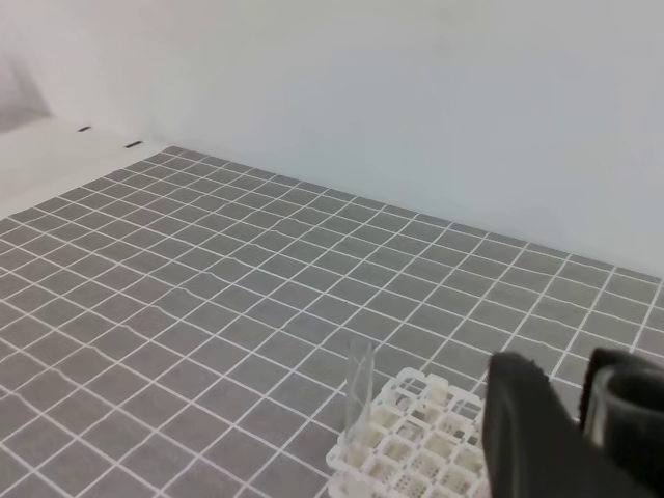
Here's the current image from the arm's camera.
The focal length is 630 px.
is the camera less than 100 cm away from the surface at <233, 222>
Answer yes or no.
Yes.

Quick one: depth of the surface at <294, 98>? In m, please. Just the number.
0.854

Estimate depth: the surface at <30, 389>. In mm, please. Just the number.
549

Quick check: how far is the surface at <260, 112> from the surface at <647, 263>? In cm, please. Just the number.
53.5

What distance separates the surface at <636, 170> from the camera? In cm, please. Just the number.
64.1

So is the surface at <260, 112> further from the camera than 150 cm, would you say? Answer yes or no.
No.

